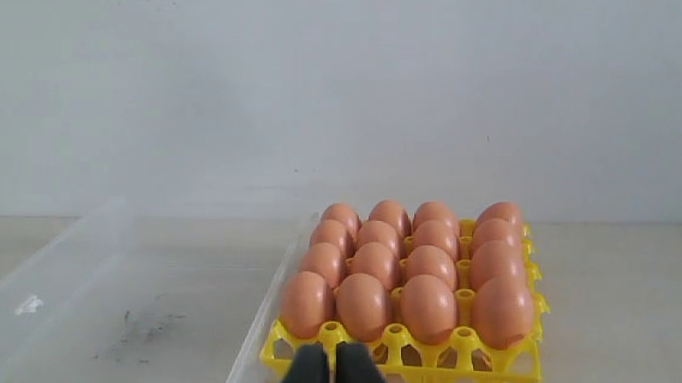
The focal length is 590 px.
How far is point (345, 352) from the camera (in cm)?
11.2
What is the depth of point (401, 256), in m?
0.51
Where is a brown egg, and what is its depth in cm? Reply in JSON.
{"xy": [365, 309], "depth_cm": 42.4}
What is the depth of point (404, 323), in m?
0.43
